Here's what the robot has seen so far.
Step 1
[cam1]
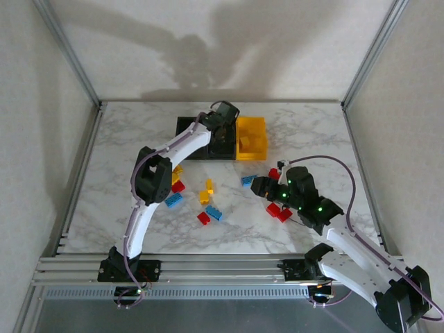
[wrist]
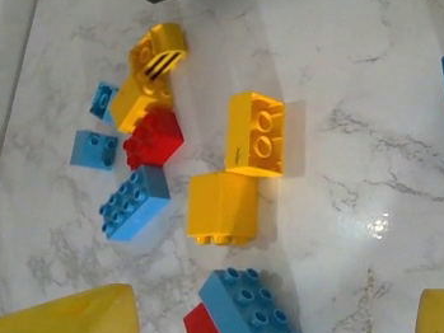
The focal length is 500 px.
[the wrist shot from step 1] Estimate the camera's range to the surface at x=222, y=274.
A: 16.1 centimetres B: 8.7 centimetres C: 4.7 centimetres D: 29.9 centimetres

D

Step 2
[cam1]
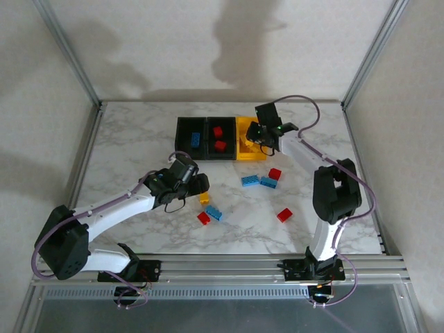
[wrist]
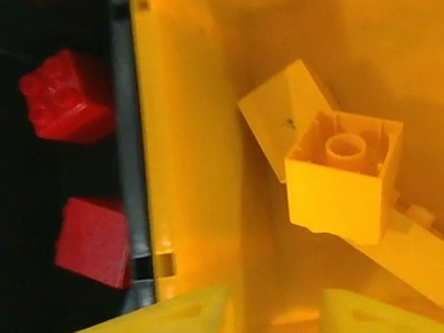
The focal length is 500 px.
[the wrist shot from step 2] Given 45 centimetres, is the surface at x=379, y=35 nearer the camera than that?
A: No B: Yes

B

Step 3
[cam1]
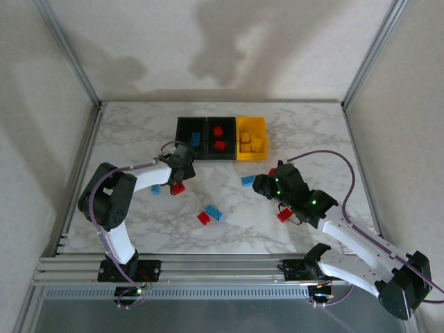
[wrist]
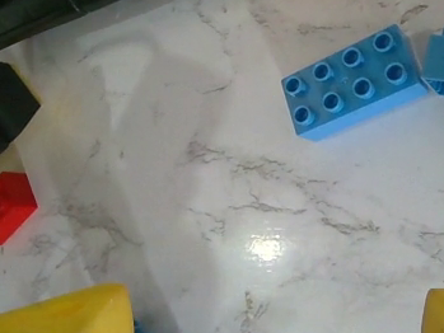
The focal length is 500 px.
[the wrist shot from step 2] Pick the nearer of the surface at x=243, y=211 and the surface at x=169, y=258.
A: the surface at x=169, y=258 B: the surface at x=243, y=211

A

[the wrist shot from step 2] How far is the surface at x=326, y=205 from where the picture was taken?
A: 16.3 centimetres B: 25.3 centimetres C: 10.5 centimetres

A

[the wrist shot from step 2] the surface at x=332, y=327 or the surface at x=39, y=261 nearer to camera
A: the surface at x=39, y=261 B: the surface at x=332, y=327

B

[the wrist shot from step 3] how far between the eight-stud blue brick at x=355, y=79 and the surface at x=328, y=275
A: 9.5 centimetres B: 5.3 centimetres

A

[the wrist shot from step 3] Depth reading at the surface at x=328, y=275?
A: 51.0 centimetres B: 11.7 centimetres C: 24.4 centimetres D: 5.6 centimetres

C

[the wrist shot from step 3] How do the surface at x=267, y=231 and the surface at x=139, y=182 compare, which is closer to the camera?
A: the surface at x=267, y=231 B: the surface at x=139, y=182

A

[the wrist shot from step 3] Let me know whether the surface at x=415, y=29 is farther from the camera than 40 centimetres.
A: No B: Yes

A

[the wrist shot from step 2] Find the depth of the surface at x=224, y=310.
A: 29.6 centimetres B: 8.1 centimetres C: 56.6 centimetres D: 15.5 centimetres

B

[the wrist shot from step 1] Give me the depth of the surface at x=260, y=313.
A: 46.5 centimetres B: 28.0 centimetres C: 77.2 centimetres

B

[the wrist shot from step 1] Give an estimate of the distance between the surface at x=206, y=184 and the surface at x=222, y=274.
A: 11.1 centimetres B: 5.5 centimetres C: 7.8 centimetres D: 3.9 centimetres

B

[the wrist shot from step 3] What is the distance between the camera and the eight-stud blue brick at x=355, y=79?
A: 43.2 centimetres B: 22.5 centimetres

B

